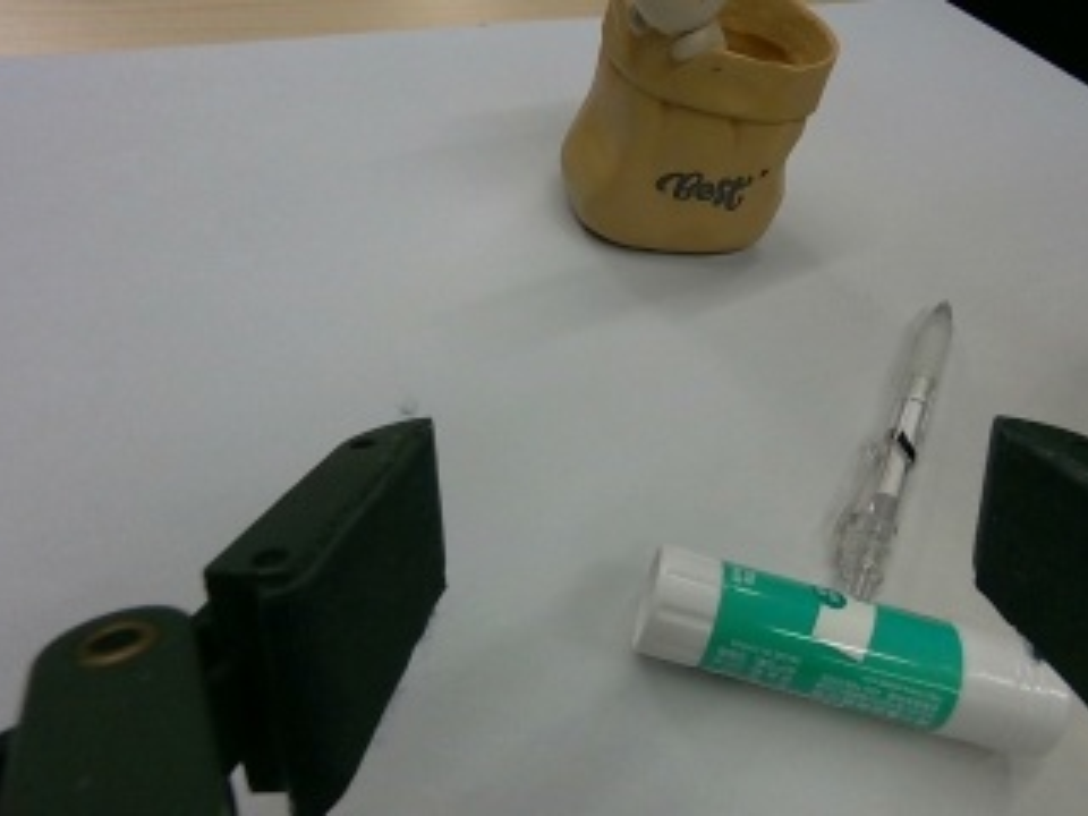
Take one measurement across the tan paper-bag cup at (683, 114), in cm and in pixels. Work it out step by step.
Actual span ≈ 7.0 cm
Endpoints: (592, 85), (789, 149)
Apparent span = √((789 - 592)² + (149 - 85)²) = 207 px
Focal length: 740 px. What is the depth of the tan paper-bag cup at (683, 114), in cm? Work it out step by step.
Depth = focal length · actual span / apparent span = 740 · 7.0 / 207 = 25.0 cm
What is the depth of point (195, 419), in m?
0.187
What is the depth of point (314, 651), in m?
0.066
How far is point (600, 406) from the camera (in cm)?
22.2
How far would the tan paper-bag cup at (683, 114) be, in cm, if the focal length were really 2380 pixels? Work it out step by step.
Depth = focal length · actual span / apparent span = 2380 · 7.0 / 207 = 80.5 cm
